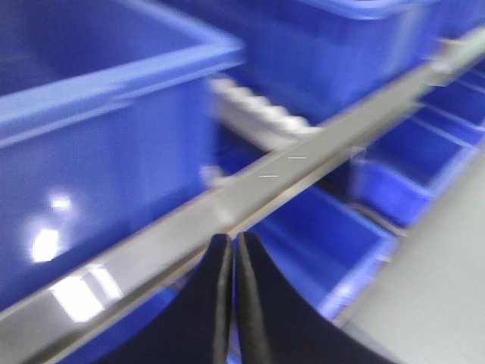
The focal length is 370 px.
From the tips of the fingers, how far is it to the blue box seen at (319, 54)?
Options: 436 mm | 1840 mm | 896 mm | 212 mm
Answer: 436 mm
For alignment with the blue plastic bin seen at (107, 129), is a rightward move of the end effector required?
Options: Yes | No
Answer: No
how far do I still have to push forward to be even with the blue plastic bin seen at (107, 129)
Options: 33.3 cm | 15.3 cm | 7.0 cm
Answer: 15.3 cm
